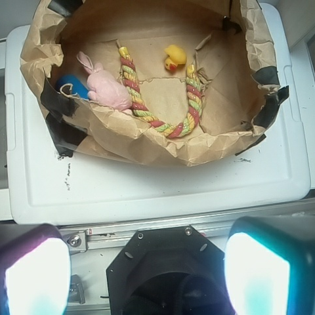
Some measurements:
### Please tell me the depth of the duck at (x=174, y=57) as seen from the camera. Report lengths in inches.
11.3

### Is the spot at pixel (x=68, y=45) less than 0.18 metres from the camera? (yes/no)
no

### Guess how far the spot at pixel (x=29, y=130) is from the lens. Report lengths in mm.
294

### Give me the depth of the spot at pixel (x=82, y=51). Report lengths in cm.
28.9

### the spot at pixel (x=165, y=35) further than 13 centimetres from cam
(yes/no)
yes

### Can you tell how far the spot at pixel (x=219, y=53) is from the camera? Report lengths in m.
0.302

